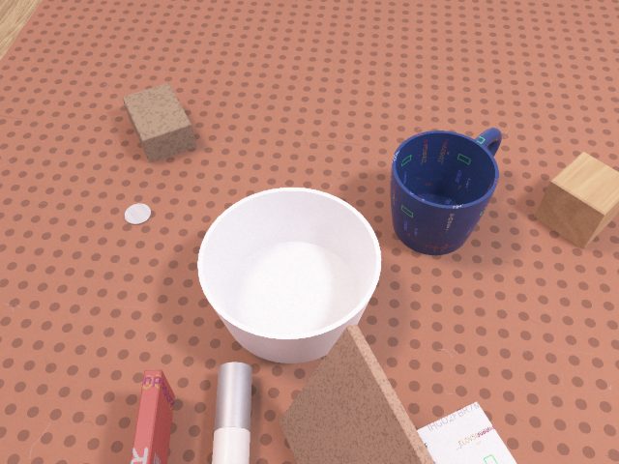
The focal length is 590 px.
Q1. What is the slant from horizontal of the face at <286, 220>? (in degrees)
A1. 81

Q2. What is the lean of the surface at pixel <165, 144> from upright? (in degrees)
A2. 0

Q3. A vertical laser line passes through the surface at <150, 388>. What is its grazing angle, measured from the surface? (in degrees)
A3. 90

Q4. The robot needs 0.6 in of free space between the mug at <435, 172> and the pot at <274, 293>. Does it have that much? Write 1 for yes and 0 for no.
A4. 1

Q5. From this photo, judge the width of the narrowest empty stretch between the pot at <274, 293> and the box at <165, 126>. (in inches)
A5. 4.5

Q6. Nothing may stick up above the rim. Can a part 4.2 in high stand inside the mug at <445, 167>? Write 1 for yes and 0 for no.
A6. 0

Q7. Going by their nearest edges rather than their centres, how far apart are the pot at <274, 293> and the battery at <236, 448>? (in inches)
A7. 0.4

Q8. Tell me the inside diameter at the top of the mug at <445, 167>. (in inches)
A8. 2.6

